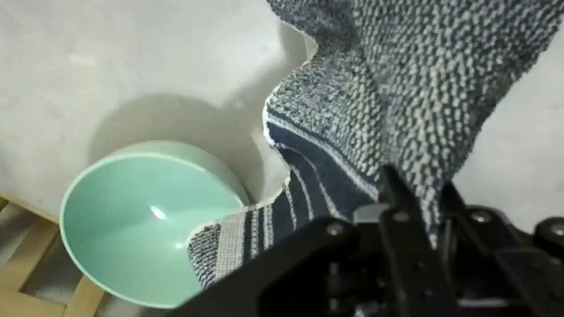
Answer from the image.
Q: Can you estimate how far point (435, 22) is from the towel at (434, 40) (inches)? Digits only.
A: 0.2
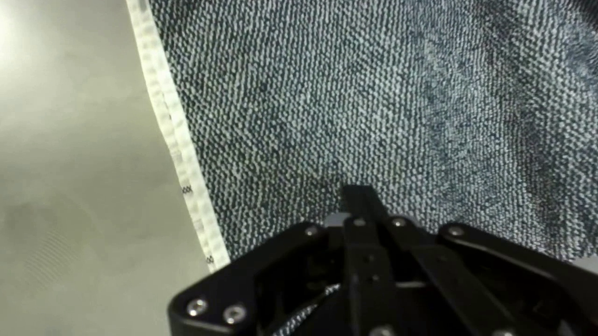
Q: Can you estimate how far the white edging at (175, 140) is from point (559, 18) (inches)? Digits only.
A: 9.2
